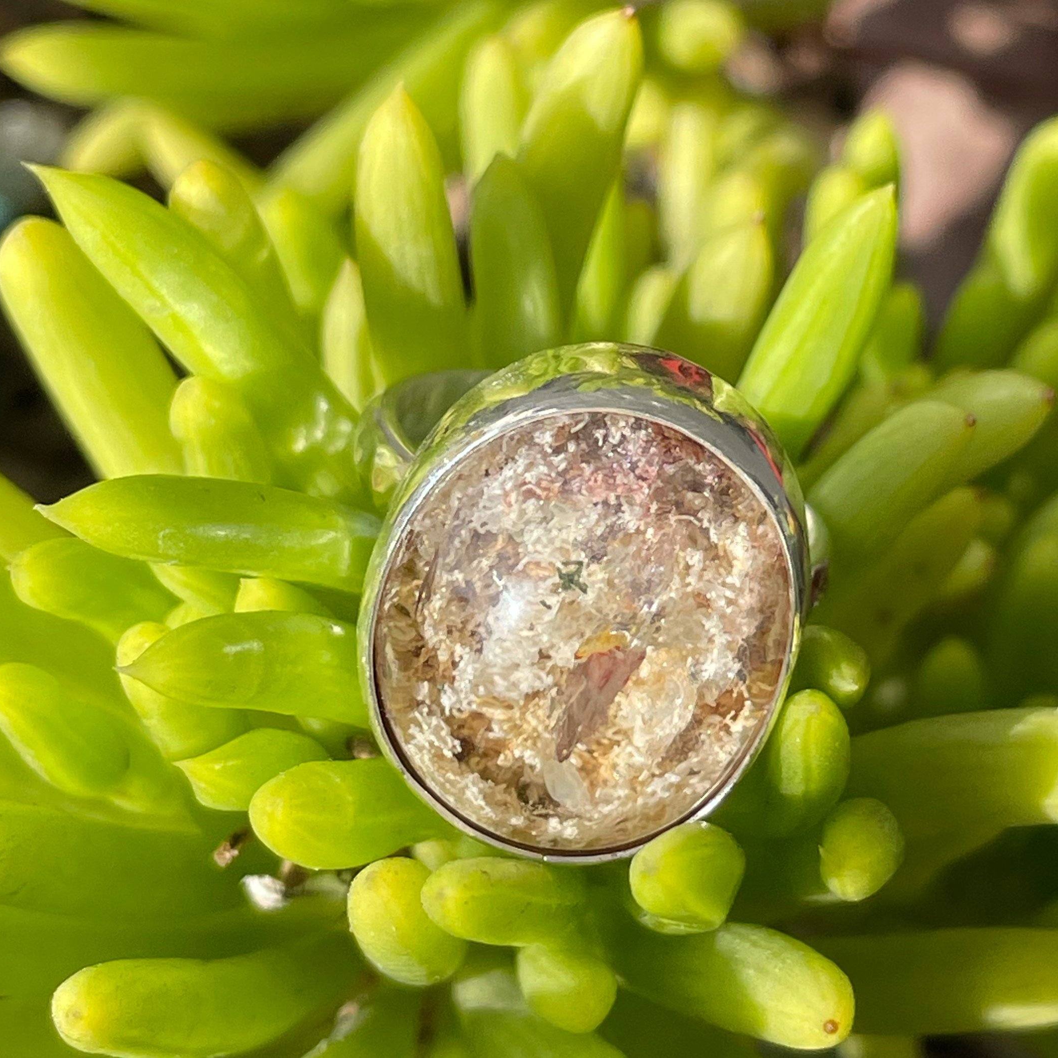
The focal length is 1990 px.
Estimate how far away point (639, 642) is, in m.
0.088
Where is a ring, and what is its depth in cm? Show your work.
Location: (577, 594)
Opposite edges: (560, 856), (594, 344)
Apparent span = sqrt((594 - 560)**2 + (856 - 344)**2) = 513 px
Actual span ~ 2.3 cm
Distance = focal length * actual span / apparent span = 1990 * 2.3 / 513 = 8.9 cm
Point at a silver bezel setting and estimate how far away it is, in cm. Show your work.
Location: (526, 408)
Opposite edges: (391, 759), (687, 361)
Apparent span = sqrt((687 - 391)**2 + (759 - 361)**2) = 496 px
Actual span ~ 2.2 cm
Distance = focal length * actual span / apparent span = 1990 * 2.2 / 496 = 8.8 cm
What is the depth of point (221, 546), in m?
0.091
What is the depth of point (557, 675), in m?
0.088
